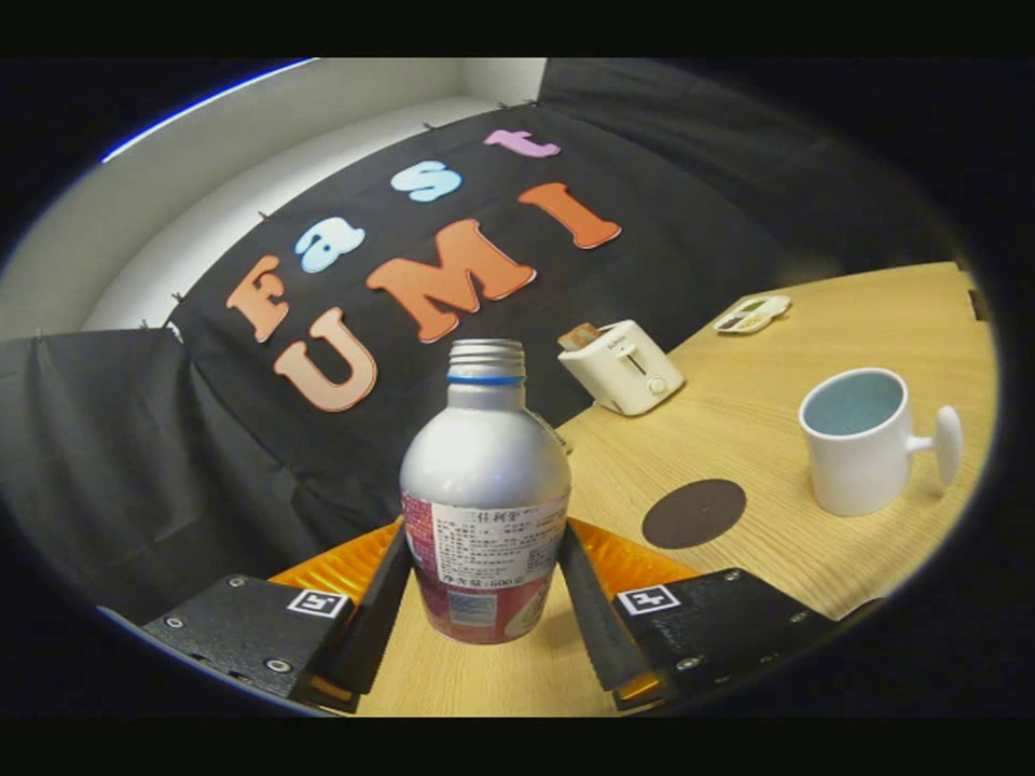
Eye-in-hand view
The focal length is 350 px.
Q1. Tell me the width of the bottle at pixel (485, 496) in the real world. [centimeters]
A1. Approximately 6 cm

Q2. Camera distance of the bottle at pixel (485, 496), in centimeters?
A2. Approximately 10 cm

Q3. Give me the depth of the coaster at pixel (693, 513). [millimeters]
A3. Approximately 237 mm

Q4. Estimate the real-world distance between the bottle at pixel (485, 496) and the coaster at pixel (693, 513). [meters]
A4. Approximately 0.23 m

